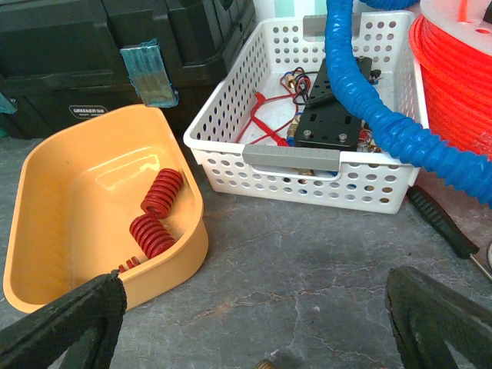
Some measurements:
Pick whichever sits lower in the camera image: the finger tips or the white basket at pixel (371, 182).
The finger tips
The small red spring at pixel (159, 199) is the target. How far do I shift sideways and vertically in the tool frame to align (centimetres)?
9 to the left, 8 down
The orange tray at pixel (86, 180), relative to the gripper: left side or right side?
left
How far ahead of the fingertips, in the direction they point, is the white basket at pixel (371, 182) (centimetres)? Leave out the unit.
16
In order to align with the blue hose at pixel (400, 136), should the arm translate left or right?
right
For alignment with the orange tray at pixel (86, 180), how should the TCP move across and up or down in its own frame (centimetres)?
21 to the left, 10 down
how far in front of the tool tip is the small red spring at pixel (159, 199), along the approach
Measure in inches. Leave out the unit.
8
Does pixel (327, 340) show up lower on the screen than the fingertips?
Yes
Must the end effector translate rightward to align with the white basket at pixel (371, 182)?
Yes
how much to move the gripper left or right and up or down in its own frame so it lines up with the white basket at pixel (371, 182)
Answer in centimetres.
10 to the right, 4 down
